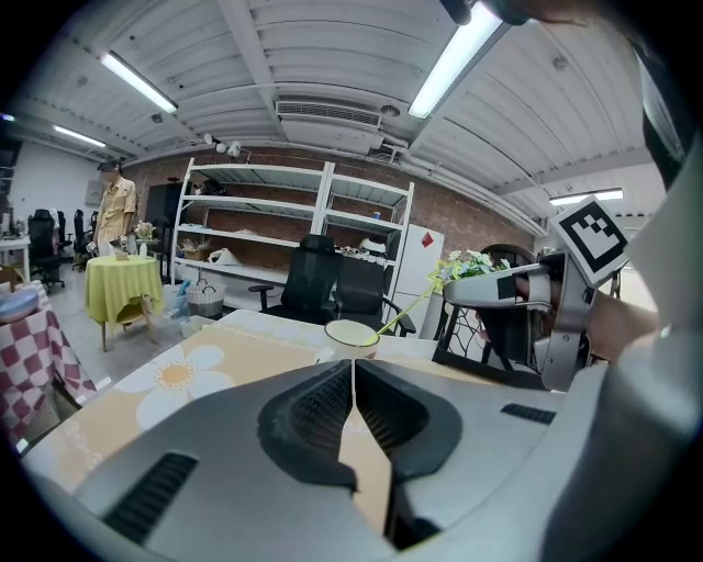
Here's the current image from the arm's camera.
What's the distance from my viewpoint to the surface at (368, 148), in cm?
195.7 centimetres
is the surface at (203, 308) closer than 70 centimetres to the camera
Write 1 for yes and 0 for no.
0
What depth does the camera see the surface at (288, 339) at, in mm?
327 millimetres
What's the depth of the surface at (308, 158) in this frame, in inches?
84.2 inches
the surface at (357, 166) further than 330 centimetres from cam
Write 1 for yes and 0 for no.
0
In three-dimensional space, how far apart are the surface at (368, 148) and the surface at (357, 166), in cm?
32.9 centimetres
